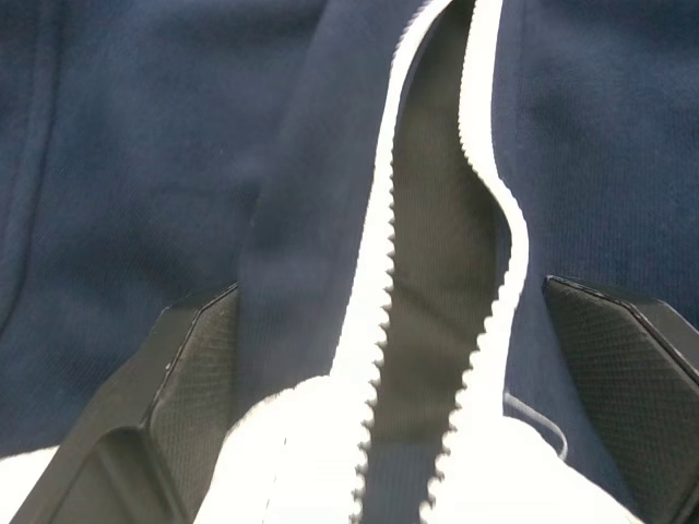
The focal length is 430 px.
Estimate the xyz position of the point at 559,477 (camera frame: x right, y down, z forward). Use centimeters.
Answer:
(3.3, 3.3, 6.6)

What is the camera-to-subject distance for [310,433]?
0.070 metres

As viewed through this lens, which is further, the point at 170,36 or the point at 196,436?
the point at 170,36

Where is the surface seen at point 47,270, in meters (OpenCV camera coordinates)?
(-0.069, 0.001, 0.097)

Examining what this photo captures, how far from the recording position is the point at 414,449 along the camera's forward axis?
0.270 feet

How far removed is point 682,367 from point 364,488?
0.054 meters

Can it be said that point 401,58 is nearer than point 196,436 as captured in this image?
No

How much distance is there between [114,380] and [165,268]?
0.121 feet

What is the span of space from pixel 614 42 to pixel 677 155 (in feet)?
0.119

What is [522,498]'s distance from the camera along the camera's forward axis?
0.209 ft

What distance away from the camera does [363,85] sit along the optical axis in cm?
10.4

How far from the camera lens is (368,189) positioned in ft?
0.320

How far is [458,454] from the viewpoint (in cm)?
7.0

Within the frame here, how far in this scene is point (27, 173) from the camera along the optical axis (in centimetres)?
10.0

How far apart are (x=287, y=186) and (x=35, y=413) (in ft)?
0.228

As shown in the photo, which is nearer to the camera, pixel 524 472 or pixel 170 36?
pixel 524 472

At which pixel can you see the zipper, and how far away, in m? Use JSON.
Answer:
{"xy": [378, 294], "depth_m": 0.087}

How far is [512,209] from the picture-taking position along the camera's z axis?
0.315ft
